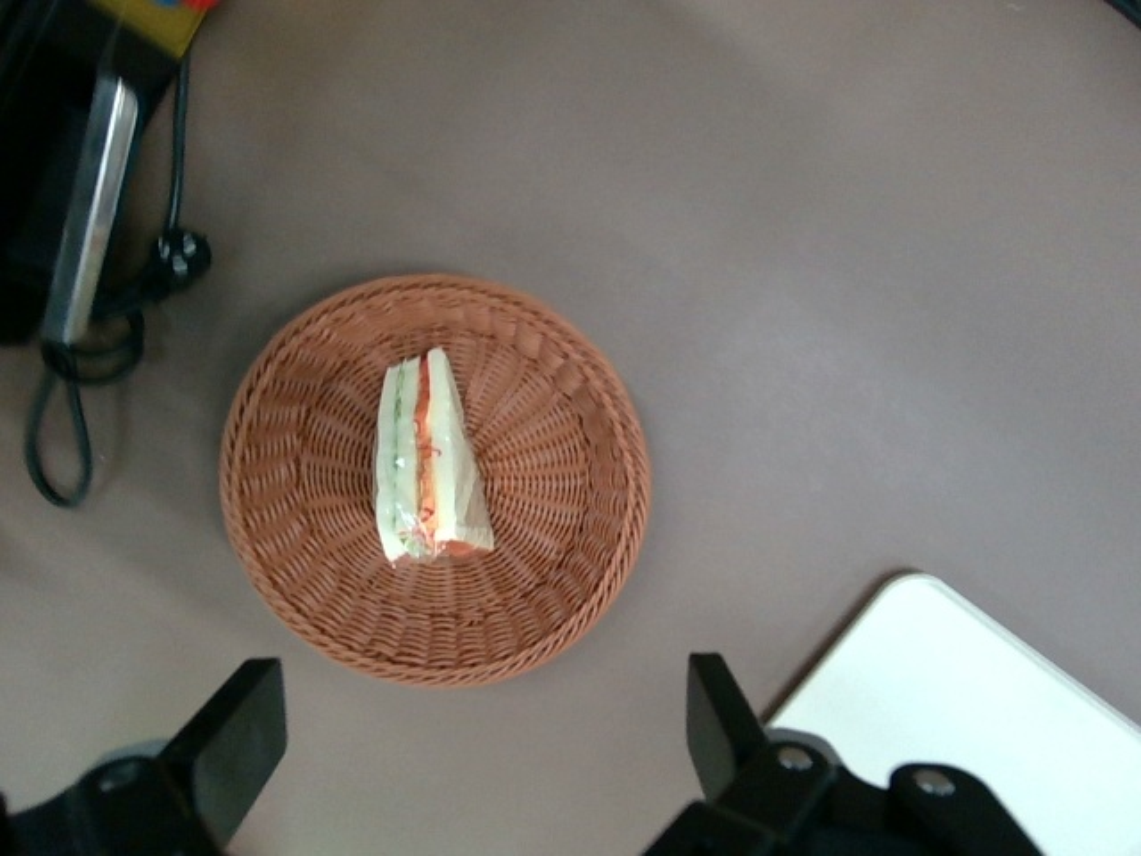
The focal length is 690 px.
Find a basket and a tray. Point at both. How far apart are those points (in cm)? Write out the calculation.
Basket: at (535, 589), depth ≈ 53.6 cm
Tray: at (972, 696), depth ≈ 57.6 cm
Difference across the image ≈ 37.7 cm
Depth difference = 57.6 - 53.6 = 4.0 cm
Straight-line distance = √(difference across the image² + depth difference²) = √(37.7² + 4.0²) = 37.9 cm
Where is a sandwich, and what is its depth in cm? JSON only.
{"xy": [428, 460], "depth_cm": 43.3}
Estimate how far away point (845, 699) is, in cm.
57.1
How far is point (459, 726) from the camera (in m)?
0.570
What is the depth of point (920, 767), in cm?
10.3
